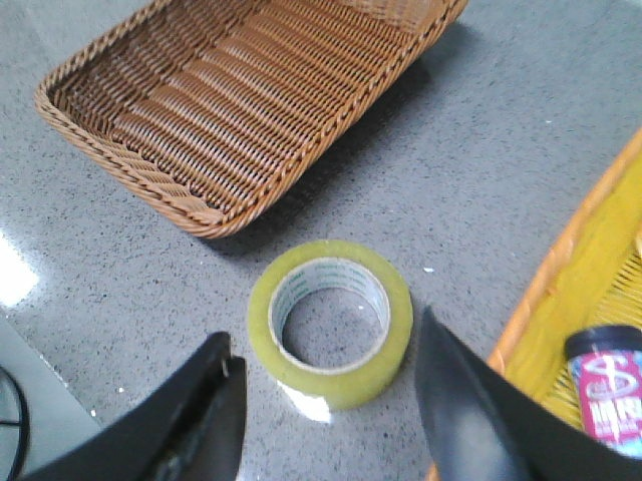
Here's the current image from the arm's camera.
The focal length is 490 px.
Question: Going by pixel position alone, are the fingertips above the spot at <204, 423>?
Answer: Yes

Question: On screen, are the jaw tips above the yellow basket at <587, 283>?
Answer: No

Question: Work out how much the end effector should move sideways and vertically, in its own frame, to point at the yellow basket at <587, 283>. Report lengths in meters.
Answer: Right: 0.180 m, down: 0.084 m

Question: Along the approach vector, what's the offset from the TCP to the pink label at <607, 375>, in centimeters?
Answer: 14.6 cm

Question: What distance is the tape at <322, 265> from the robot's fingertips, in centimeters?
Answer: 23.6 cm

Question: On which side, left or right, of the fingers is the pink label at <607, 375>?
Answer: Right

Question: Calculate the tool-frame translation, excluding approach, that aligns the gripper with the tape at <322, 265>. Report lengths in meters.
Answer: Left: 0.001 m, down: 0.077 m

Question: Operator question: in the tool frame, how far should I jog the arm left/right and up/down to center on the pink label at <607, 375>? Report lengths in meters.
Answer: Right: 0.165 m, down: 0.112 m

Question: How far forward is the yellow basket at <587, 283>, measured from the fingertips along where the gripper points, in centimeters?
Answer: 21.1 cm

